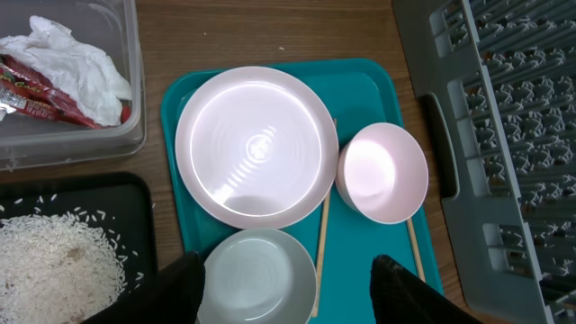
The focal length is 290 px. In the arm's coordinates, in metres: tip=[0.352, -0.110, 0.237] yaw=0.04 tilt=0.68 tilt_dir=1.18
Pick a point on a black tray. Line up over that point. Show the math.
Black tray: pixel (112, 193)
Going straight down, the gripper lands at: (217, 224)
Offset right in the picture ≈ -0.106 m
Offset up in the picture ≈ 0.031 m
Picture right, in the arm's axes = (cos(yaw), sin(yaw)) = (cos(0.04), sin(0.04)) = (0.999, 0.040)
Picture up, in the arm's axes = (-sin(yaw), cos(yaw)) = (-0.040, 0.999)
Move = offset right × picture right + offset up × picture up = -0.106 × (0.999, 0.040) + 0.031 × (-0.040, 0.999) = (-0.107, 0.027) m
Goal = tip + move = (0.352, -0.110) + (-0.107, 0.027) = (0.245, -0.083) m
Distance to move = √((-0.107)² + 0.027²) = 0.110 m
Already lined up (within 0.02 m)? 0.110 ≥ 0.02, so no
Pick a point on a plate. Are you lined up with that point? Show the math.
Plate: pixel (256, 139)
Going straight down, the gripper lands at: (217, 224)
Offset right in the picture ≈ 0.040 m
Offset up in the picture ≈ 0.098 m
Picture right, in the arm's axes = (cos(yaw), sin(yaw)) = (cos(0.04), sin(0.04)) = (0.999, 0.040)
Picture up, in the arm's axes = (-sin(yaw), cos(yaw)) = (-0.040, 0.999)
Move = offset right × picture right + offset up × picture up = 0.040 × (0.999, 0.040) + 0.098 × (-0.040, 0.999) = (0.036, 0.100) m
Goal = tip + move = (0.352, -0.110) + (0.036, 0.100) = (0.388, -0.010) m
Distance to move = √(0.036² + 0.100²) = 0.106 m
Lined up (within 0.02 m)? 0.106 ≥ 0.02, so no
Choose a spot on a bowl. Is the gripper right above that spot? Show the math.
Bowl: pixel (382, 166)
Going straight down, the gripper lands at: (217, 224)
Offset right in the picture ≈ 0.209 m
Offset up in the picture ≈ 0.074 m
Picture right, in the arm's axes = (cos(yaw), sin(yaw)) = (cos(0.04), sin(0.04)) = (0.999, 0.040)
Picture up, in the arm's axes = (-sin(yaw), cos(yaw)) = (-0.040, 0.999)
Move = offset right × picture right + offset up × picture up = 0.209 × (0.999, 0.040) + 0.074 × (-0.040, 0.999) = (0.206, 0.082) m
Goal = tip + move = (0.352, -0.110) + (0.206, 0.082) = (0.558, -0.028) m
Distance to move = √(0.206² + 0.082²) = 0.222 m
Lined up (within 0.02 m)? 0.222 ≥ 0.02, so no
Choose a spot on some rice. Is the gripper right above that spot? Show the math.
Rice: pixel (60, 286)
Going straight down, the gripper lands at: (217, 224)
Offset right in the picture ≈ -0.139 m
Offset up in the picture ≈ -0.055 m
Picture right, in the arm's axes = (cos(yaw), sin(yaw)) = (cos(0.04), sin(0.04)) = (0.999, 0.040)
Picture up, in the arm's axes = (-sin(yaw), cos(yaw)) = (-0.040, 0.999)
Move = offset right × picture right + offset up × picture up = -0.139 × (0.999, 0.040) + (-0.055) × (-0.040, 0.999) = (-0.137, -0.061) m
Goal = tip + move = (0.352, -0.110) + (-0.137, -0.061) = (0.215, -0.171) m
Distance to move = √((-0.137)² + (-0.061)²) = 0.150 m
Lined up (within 0.02 m)? 0.150 ≥ 0.02, so no
